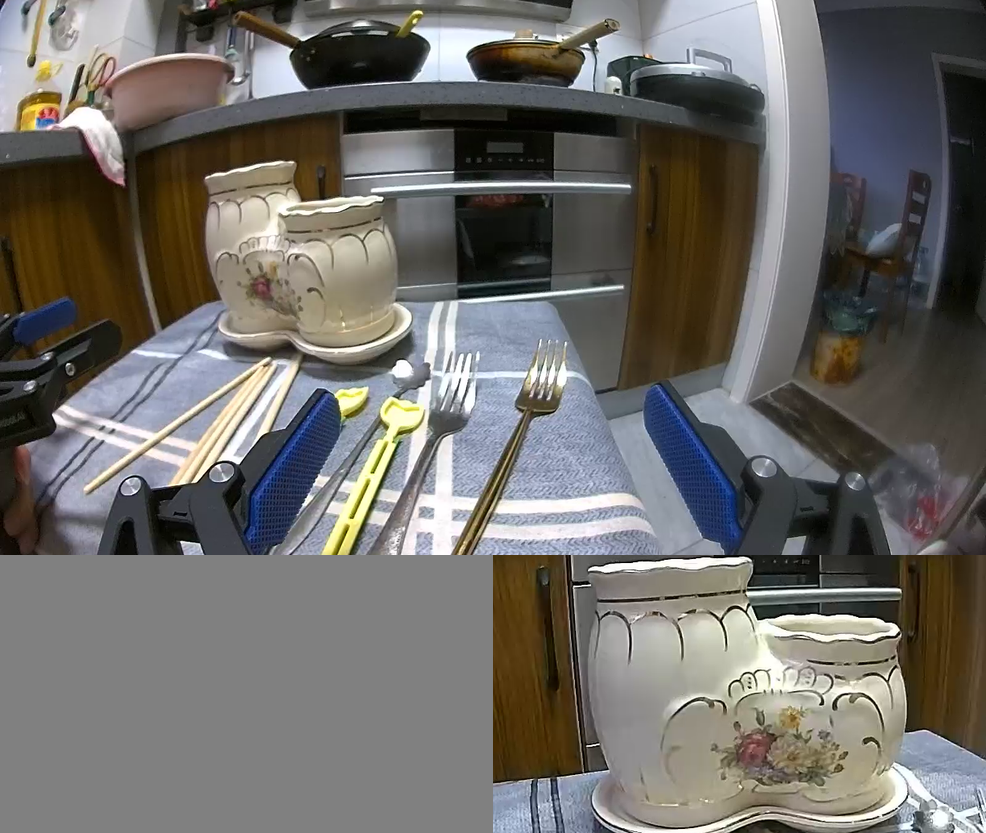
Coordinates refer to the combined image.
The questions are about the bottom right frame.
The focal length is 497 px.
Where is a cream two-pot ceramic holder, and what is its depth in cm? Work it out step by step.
Pixel: (741, 711)
Endpoints: (589, 707), (905, 689)
Size in pixels = sqrt((905 - 589)^2 + (707 - 689)^2) = 317 px
Physical size ≈ 16.4 cm
Depth = focal length * physical size / size in pixels = 497 * 16.4 / 317 = 25.7 cm
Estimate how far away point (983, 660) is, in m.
1.009
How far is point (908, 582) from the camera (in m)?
0.826
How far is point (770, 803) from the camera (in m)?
0.266
